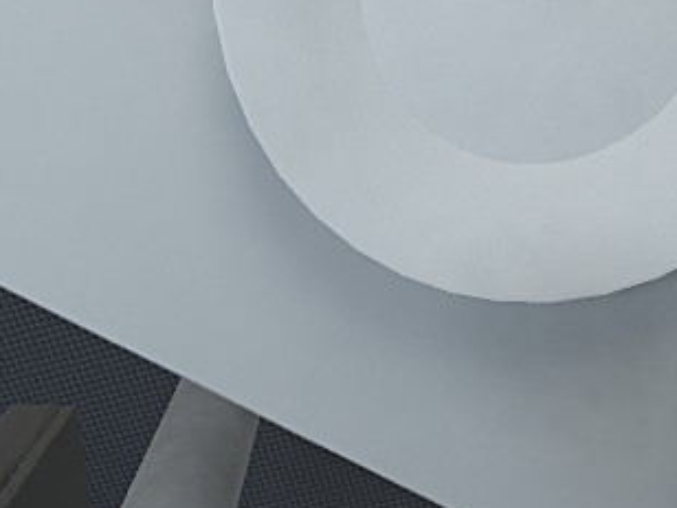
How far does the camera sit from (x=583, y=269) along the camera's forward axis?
0.958ft

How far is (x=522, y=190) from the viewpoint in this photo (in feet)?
0.973

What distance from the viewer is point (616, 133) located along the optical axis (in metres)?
0.292

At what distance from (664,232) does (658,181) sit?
18 mm

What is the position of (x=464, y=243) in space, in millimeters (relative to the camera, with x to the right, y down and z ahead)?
(45, -4, 295)

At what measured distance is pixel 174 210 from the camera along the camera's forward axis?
12.27 inches

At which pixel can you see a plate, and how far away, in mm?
[550,64], 286 mm

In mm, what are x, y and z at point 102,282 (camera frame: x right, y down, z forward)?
(-91, 11, 322)

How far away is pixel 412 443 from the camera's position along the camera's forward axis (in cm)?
34.0

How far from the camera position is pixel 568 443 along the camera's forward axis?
0.337m

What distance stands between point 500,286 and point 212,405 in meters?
0.515

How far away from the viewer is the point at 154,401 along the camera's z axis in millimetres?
1276

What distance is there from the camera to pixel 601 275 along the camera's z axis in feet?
0.955
